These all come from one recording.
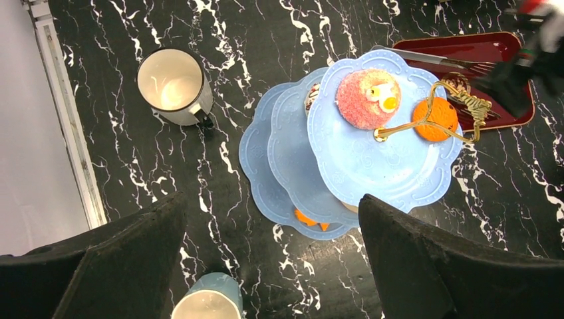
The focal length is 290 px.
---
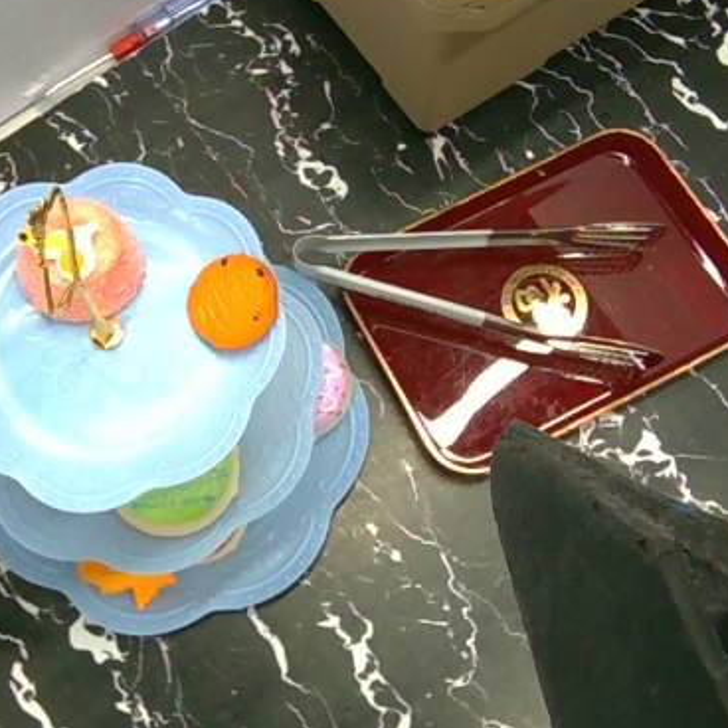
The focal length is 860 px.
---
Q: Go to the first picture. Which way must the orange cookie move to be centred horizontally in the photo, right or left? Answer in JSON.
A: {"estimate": "left"}
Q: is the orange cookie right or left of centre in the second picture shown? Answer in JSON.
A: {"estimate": "left"}
